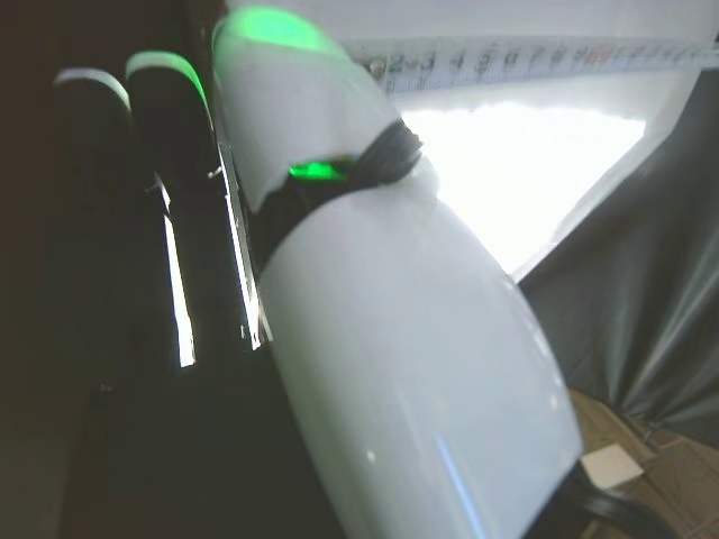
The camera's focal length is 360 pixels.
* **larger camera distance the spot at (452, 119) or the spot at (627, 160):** The spot at (627, 160).
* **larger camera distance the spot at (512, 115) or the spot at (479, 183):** The spot at (479, 183).
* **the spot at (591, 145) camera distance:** 44 cm.
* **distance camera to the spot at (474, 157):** 39 cm.
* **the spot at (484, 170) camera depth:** 41 cm.
